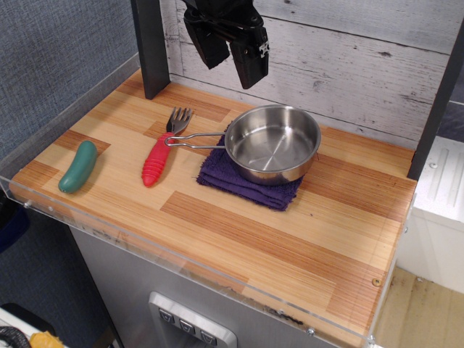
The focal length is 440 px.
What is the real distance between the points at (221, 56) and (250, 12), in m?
0.086
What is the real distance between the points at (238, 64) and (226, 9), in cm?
4.4
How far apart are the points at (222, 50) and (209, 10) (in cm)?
7.2
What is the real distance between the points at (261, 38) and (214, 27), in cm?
5.3
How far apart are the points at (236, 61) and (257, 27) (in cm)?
4.0
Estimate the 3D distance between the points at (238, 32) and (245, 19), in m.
0.025
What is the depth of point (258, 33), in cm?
33.1
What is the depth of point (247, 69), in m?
0.357
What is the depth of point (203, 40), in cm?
39.4
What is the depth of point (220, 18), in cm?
34.1
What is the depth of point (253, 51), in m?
0.344
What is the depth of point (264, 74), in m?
0.383
